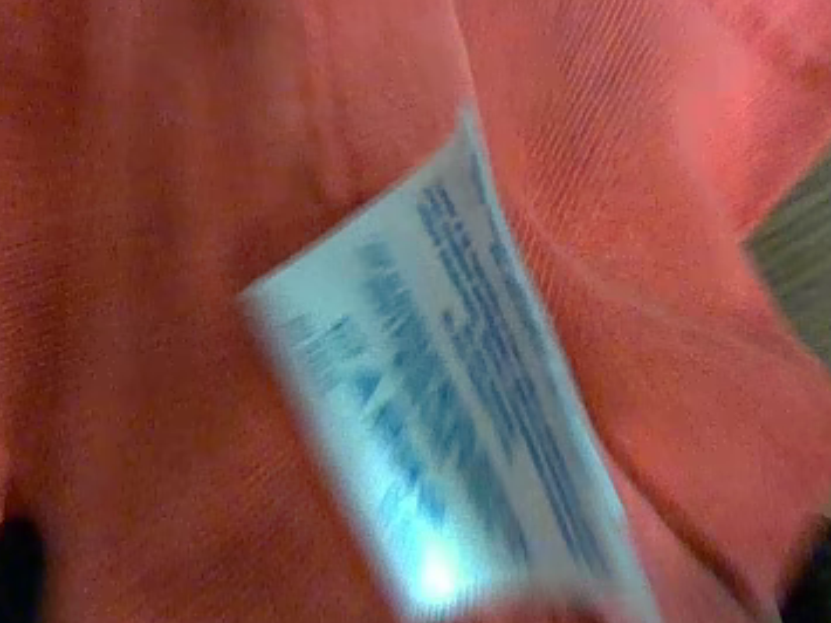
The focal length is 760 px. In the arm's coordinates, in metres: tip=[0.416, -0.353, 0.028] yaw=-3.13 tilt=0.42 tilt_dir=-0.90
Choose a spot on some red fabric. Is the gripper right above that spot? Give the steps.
Red fabric: pixel (50, 87)
Where the gripper would land: (412, 558)
Offset right in the image: about -0.045 m
Offset up in the image: about 0.058 m
Image right, in the arm's axes = (cos(yaw), sin(yaw)) = (cos(-3.13), sin(-3.13)) = (-1.000, -0.012)
Image up, in the arm's axes = (-sin(yaw), cos(yaw)) = (0.012, -1.000)
Move = offset right * image right + offset up * image up = -0.045 * (-1.000, -0.012) + 0.058 * (0.012, -1.000) = (0.046, -0.057) m
Goal = tip + move = (0.416, -0.353) + (0.046, -0.057) = (0.462, -0.410) m
Distance to move = sqrt(0.046^2 + (-0.057)^2) = 0.073 m
Lined up (within 0.02 m)? 0.073 >= 0.02, so no
